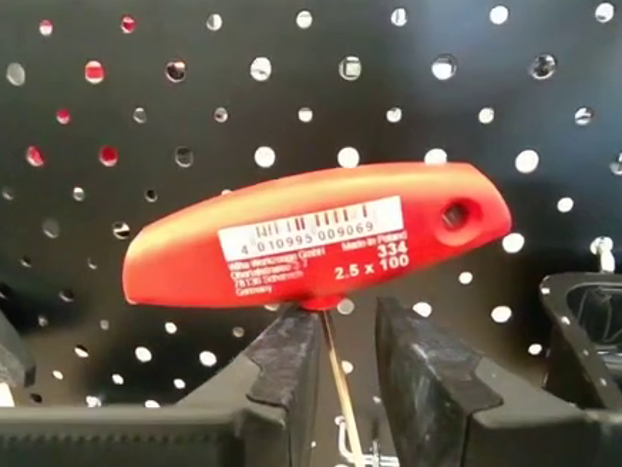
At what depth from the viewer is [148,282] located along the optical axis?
0.092m

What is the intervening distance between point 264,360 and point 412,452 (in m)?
0.033

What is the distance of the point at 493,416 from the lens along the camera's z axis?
0.056m

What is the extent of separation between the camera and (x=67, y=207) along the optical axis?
17.8 centimetres

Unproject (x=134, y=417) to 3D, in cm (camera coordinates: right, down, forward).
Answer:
(-1.3, 1.4, 3.4)

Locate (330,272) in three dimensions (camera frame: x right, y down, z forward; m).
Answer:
(0.004, 0.008, 0.090)

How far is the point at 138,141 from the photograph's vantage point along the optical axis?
16.3 centimetres

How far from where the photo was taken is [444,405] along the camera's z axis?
0.066 m

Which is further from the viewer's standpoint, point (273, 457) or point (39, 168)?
point (39, 168)

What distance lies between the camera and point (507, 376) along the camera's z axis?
6.7cm

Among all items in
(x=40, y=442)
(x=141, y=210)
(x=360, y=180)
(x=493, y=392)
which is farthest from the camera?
(x=141, y=210)

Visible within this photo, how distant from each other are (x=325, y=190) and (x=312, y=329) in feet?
0.086

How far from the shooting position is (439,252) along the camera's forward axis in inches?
3.50

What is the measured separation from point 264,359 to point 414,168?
4.5cm

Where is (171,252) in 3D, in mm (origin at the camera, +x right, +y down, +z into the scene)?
(-28, 4, 90)

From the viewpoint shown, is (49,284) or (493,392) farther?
(49,284)

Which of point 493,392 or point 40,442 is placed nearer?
point 40,442

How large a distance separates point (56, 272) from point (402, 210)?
16.3 cm

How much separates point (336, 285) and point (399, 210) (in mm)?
19

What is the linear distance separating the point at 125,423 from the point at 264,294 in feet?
0.190

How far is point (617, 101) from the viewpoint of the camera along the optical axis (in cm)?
13.3

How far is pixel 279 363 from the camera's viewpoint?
0.229 ft

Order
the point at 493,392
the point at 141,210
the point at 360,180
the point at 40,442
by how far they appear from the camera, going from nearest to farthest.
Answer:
the point at 40,442
the point at 493,392
the point at 360,180
the point at 141,210
